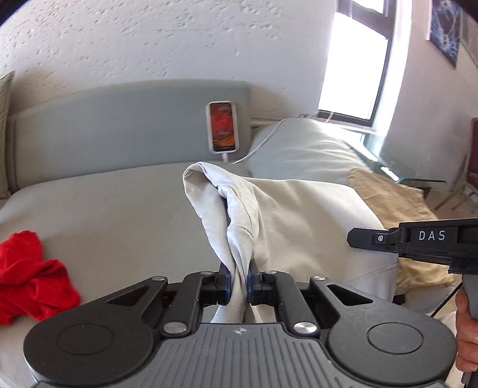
the phone, width
(Unit: centimeters) -> 8.9 cm
What is the direct line distance between the phone at [222, 127] and the sofa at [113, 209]? (Unit: centimeters) -> 39.8 cm
